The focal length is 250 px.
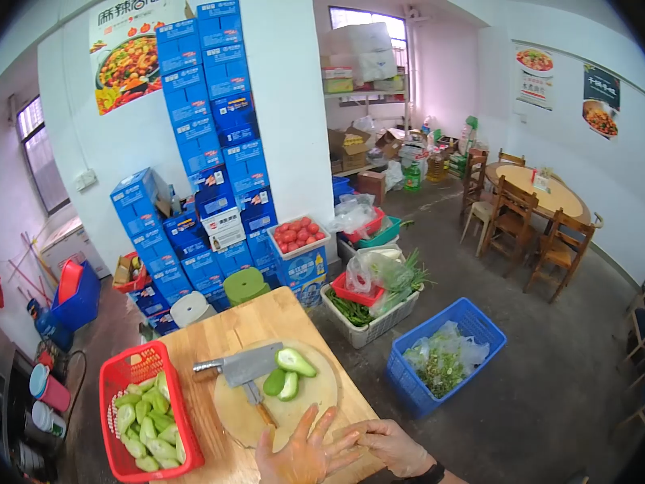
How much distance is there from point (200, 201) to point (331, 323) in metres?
1.101

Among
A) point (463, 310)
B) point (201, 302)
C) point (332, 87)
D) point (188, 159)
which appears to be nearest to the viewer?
point (188, 159)

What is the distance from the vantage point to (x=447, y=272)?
2127mm

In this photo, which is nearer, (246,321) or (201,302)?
(246,321)

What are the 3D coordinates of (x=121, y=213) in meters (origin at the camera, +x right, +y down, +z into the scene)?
(-0.896, -0.133, 0.831)

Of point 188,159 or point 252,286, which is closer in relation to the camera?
point 188,159

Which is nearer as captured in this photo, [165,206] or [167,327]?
[165,206]

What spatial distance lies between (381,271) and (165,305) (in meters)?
1.234

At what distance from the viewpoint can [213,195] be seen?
1145 mm

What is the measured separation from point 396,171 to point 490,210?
4.163 feet

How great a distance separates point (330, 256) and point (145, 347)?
1.472 m

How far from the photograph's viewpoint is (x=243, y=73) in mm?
923

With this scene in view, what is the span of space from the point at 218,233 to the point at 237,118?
608 mm

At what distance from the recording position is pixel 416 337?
1250 mm

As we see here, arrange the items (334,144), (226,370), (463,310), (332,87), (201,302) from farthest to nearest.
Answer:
1. (334,144)
2. (332,87)
3. (463,310)
4. (201,302)
5. (226,370)

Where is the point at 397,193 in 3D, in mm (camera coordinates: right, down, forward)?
(878, -570, 2793)

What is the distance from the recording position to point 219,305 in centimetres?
143.7

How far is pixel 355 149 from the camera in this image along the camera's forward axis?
2519 mm

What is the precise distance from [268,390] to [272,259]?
1018 millimetres

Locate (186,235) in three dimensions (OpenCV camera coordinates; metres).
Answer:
(-0.700, -0.034, 1.147)

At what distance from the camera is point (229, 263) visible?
4.475 feet

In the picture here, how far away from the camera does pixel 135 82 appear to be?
0.748m

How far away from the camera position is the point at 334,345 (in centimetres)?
146.7
